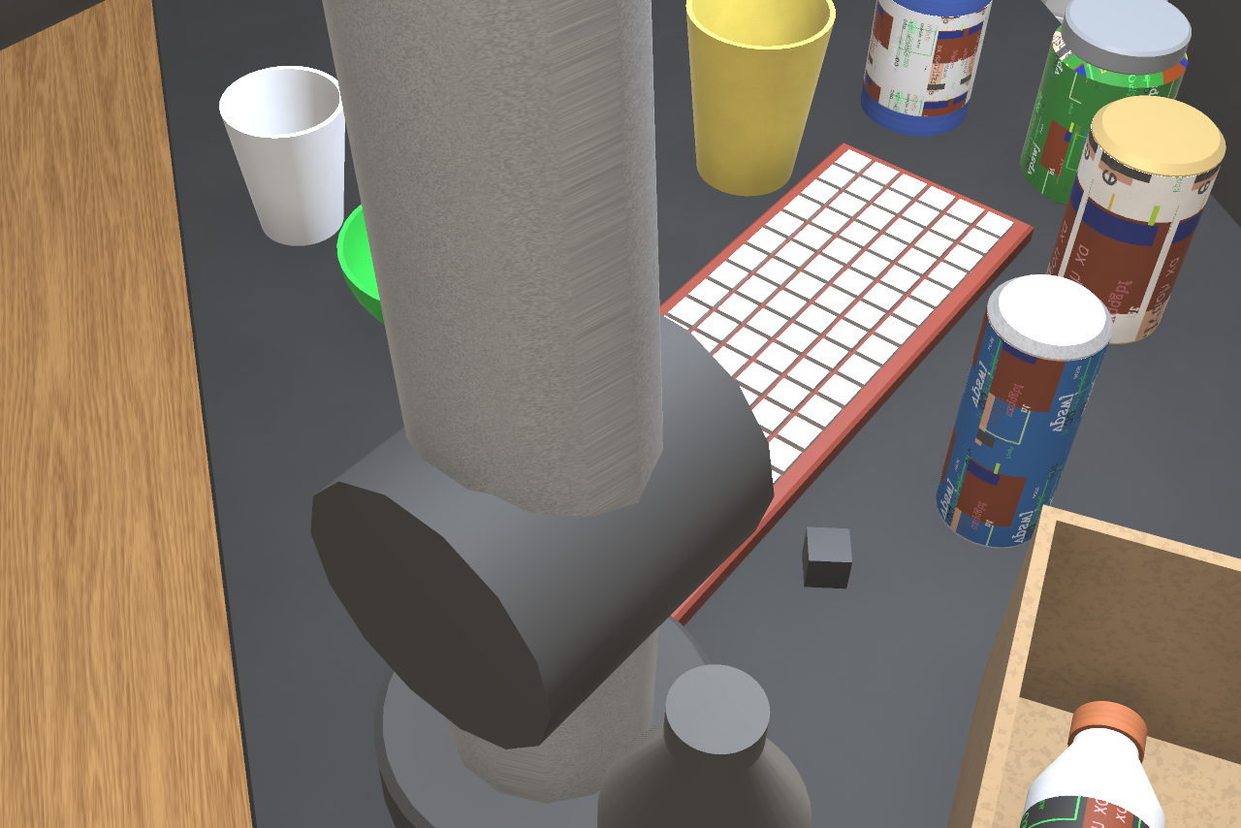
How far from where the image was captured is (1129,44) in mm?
822

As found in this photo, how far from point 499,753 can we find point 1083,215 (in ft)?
1.389

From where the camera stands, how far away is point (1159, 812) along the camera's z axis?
0.572 metres

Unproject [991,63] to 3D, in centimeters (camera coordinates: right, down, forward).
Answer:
(25.0, -23.6, 100.6)

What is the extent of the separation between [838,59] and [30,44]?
2.097 m

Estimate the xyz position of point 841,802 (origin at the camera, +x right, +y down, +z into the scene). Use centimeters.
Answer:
(9.2, 16.2, 62.2)

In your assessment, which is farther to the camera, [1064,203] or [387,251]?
[1064,203]

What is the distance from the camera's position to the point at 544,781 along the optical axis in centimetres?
56.8

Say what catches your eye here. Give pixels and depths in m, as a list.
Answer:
- can [1137,207]: 0.747 m

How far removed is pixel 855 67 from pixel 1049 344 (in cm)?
42.9

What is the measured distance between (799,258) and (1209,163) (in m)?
0.218

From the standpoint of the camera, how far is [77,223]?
2331 millimetres

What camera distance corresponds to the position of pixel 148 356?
213.2 centimetres

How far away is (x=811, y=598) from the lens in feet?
2.278

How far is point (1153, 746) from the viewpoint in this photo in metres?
0.641

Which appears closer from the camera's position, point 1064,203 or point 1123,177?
point 1123,177

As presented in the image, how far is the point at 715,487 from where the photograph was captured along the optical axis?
19.56 inches

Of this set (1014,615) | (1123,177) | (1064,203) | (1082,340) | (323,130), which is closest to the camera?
(1014,615)
